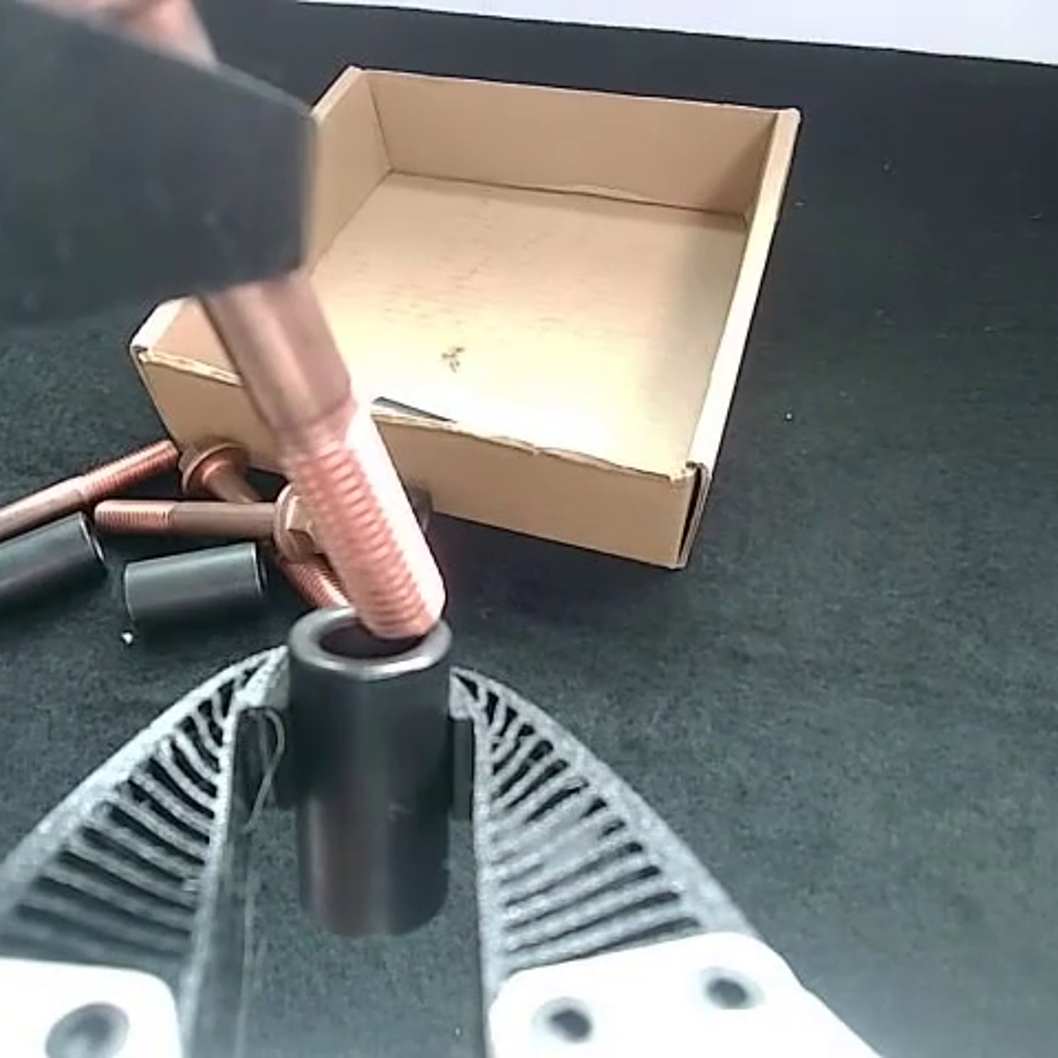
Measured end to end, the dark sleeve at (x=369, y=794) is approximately 0.038 m.
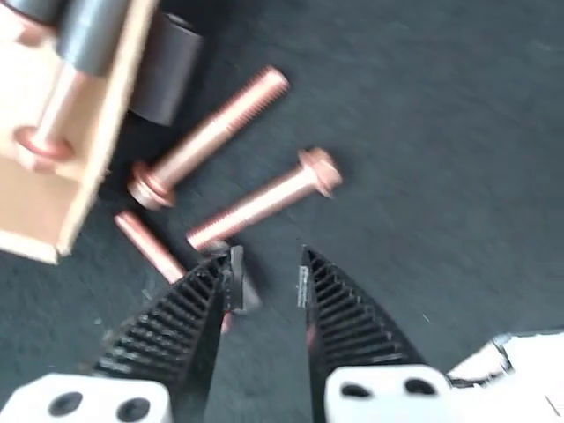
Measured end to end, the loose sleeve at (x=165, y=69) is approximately 0.037 m.
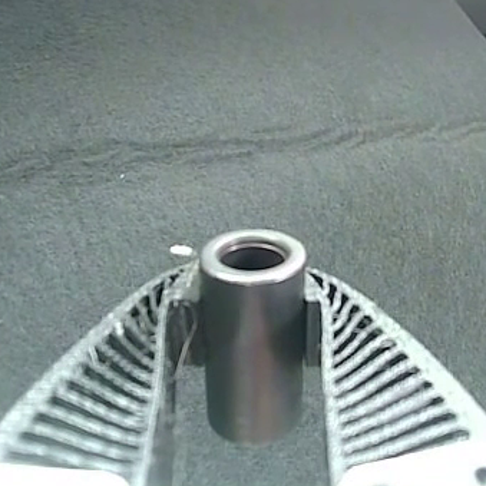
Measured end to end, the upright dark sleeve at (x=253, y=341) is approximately 0.041 m.
